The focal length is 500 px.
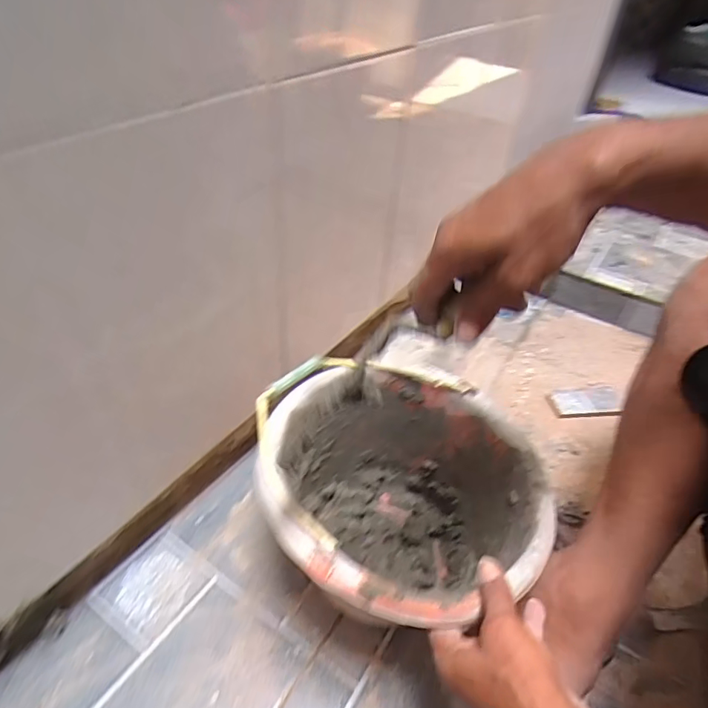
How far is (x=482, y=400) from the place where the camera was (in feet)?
1.857

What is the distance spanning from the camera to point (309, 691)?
0.511 metres

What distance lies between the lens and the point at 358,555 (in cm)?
57.4

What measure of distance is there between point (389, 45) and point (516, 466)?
4.587ft

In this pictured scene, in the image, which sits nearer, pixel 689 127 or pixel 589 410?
pixel 689 127

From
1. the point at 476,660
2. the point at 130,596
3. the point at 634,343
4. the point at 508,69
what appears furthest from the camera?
the point at 508,69

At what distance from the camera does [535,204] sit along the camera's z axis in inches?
11.35

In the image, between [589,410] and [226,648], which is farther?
[589,410]

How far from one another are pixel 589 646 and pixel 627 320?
2.464ft

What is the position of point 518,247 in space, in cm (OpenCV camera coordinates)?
(9.9, -6.4, 29.8)

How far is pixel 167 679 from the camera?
1.645 feet

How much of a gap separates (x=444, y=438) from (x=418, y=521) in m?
0.112

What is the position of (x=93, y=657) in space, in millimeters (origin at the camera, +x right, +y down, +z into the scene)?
(-270, 315, 514)

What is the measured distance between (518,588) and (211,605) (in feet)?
1.128

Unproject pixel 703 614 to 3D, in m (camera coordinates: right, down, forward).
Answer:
(0.411, 0.306, 0.582)

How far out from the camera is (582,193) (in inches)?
11.12

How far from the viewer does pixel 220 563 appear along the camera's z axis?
60.5 centimetres

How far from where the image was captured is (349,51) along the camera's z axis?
1516 mm

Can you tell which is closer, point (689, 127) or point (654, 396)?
point (689, 127)

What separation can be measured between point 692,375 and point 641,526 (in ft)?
0.501

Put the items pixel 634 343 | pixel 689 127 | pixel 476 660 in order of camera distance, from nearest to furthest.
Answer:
1. pixel 689 127
2. pixel 476 660
3. pixel 634 343

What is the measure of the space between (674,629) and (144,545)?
0.642 m

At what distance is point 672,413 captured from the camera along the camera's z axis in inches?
19.52
